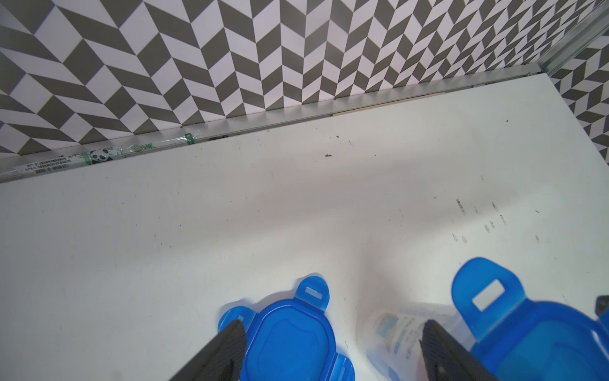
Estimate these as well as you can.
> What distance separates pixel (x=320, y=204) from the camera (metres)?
0.252 m
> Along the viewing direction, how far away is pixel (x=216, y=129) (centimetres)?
28.5 cm
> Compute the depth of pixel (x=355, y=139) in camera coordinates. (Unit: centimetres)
29.2 cm
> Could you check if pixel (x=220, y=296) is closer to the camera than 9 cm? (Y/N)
N
